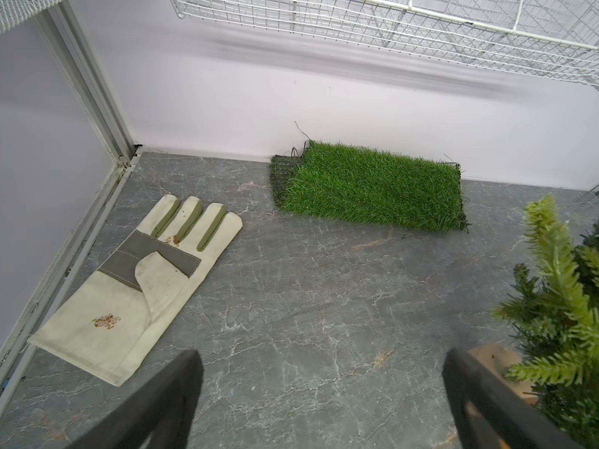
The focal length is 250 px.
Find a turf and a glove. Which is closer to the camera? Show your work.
Turf: pixel (360, 184), depth: about 48.4 cm
Glove: pixel (105, 328), depth: about 31.1 cm
Compare the depths: 31.1 < 48.4
Closer to the camera: glove
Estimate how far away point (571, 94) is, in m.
0.492
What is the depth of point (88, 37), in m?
0.387
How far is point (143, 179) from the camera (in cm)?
45.6
